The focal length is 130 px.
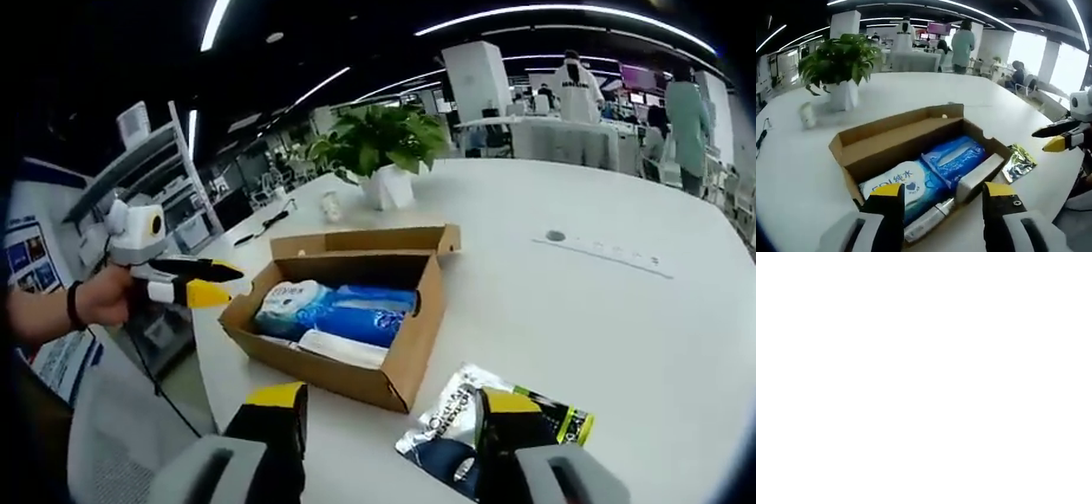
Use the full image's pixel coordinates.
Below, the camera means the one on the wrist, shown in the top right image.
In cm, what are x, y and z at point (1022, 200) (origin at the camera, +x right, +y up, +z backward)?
(22.7, -18.0, -21.1)

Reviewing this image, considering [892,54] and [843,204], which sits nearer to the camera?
[843,204]

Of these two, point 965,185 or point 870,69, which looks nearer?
point 965,185

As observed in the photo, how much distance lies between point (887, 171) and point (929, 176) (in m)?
0.07

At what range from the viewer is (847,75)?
39.0cm

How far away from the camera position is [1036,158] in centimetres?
32.2

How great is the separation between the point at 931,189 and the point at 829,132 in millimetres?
379

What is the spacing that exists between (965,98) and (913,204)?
60.3 cm

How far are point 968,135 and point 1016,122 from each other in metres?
0.38

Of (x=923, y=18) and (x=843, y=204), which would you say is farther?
(x=923, y=18)

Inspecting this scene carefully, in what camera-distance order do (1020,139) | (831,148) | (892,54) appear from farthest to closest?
1. (892,54)
2. (1020,139)
3. (831,148)

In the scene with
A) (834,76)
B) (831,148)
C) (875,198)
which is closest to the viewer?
(875,198)

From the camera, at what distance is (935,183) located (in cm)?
20.8

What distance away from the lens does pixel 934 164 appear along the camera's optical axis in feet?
0.80

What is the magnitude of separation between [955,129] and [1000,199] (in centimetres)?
25.0

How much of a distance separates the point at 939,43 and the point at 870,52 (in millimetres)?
2820

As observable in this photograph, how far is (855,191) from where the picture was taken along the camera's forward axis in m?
0.16

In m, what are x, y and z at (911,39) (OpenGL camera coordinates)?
(-0.312, 1.826, -2.366)

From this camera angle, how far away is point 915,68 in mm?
1135

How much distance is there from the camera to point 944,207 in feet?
0.64

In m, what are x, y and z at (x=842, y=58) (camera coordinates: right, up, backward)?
(-0.283, 0.223, -0.339)

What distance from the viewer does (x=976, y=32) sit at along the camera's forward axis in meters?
4.76

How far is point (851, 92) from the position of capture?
456mm
